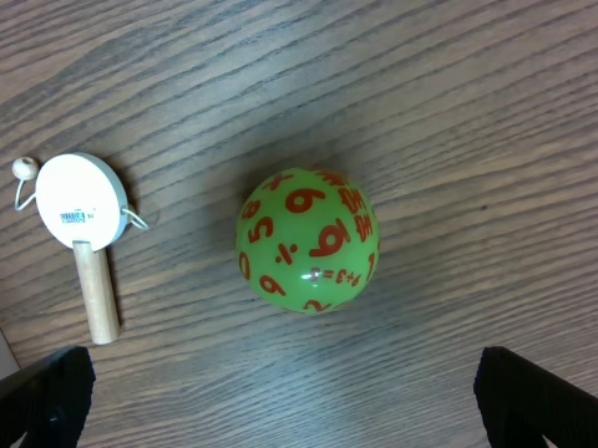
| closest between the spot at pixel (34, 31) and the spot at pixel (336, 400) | The spot at pixel (34, 31) |
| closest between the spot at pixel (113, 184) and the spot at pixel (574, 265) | The spot at pixel (113, 184) |
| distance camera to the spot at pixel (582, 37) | 206 millimetres |
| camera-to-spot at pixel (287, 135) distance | 208 millimetres |
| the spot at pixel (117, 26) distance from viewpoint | 191 millimetres |
